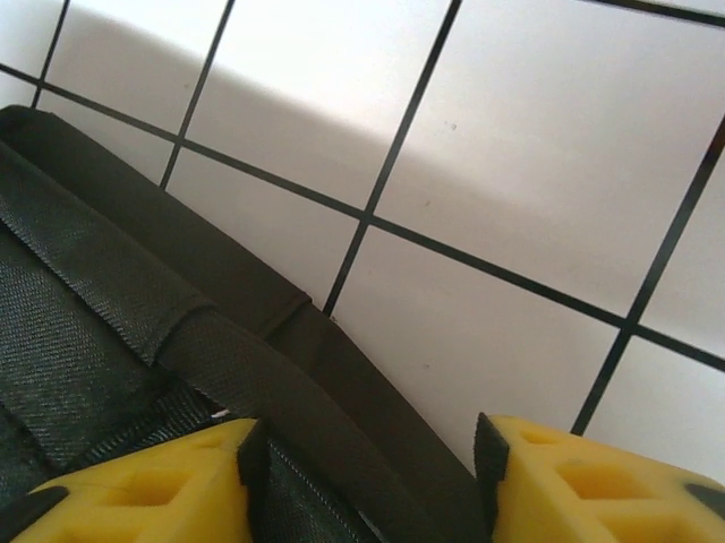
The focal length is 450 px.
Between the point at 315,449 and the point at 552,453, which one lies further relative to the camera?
the point at 315,449

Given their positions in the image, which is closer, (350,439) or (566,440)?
(566,440)

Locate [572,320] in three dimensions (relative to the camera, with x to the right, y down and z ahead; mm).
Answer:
(72, 15, 152)

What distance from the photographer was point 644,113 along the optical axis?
0.147 metres

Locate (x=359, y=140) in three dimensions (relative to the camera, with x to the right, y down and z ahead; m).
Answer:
(-0.001, -0.054, 0.178)

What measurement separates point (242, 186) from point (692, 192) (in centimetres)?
16.7

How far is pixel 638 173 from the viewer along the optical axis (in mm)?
147

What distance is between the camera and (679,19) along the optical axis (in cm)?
14.4

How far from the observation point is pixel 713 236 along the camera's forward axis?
0.458 feet

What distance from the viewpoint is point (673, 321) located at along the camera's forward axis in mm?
143

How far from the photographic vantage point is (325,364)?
0.547 feet

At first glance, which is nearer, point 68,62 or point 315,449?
point 315,449

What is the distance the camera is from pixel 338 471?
3.72 inches

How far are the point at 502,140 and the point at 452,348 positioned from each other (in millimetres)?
78

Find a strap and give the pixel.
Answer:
(170, 327)

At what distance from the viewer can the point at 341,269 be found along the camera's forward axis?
0.588 ft

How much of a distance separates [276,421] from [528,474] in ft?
0.171

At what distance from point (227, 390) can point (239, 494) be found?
25 mm
